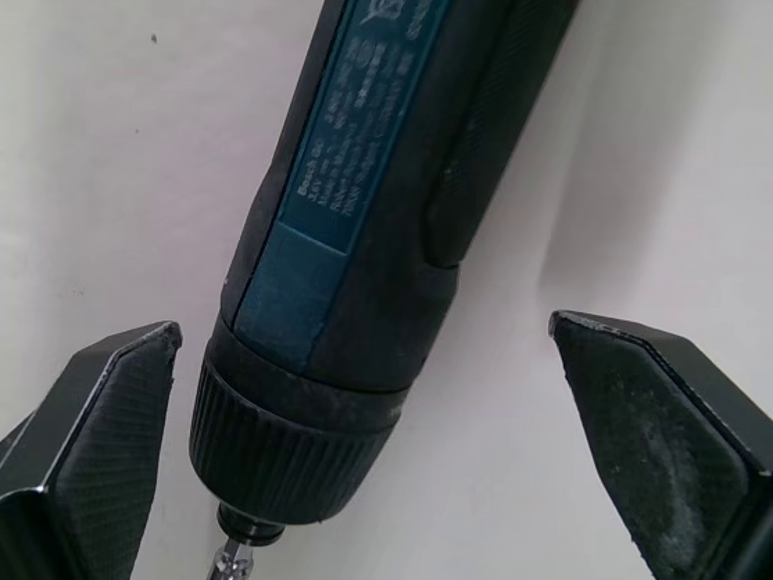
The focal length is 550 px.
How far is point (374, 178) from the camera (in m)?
0.077
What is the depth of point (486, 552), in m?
0.117
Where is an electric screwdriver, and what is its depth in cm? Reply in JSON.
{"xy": [426, 70], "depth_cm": 7.2}
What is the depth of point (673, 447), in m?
0.069
